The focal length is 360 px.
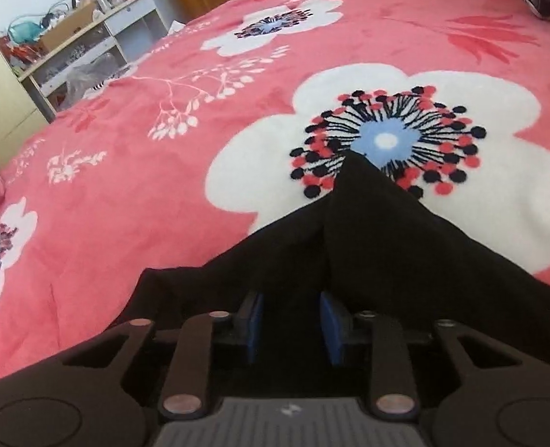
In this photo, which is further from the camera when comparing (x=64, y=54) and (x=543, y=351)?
(x=64, y=54)

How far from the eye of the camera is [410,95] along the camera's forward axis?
0.798ft

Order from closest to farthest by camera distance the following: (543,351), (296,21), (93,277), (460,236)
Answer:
(543,351)
(460,236)
(93,277)
(296,21)

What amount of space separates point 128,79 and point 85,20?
1.244 meters

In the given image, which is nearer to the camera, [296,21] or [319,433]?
[319,433]

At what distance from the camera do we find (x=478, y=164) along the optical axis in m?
0.178

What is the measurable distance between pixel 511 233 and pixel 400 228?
56 millimetres

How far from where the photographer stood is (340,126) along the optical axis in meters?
0.244

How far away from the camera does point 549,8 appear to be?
9.59 inches

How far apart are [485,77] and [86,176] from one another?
0.414 meters

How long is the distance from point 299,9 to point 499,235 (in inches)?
21.47

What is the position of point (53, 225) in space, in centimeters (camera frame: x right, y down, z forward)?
(-23.8, 0.3, 33.6)

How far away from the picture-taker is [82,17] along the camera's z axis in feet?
4.530

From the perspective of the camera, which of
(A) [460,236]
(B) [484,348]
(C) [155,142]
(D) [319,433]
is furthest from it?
(C) [155,142]

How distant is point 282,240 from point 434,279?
0.256ft

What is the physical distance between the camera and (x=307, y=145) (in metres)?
0.245

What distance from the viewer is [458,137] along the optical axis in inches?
7.76

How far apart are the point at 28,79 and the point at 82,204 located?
1571 mm

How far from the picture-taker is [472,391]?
0.186 feet

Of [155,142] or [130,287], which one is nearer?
[130,287]

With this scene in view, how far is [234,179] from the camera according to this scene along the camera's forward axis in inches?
9.88

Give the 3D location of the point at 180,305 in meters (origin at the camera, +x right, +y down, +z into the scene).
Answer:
(-0.048, 0.042, 0.177)

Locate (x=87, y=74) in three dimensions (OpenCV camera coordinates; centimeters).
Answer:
(-82.0, -63.7, 131.4)
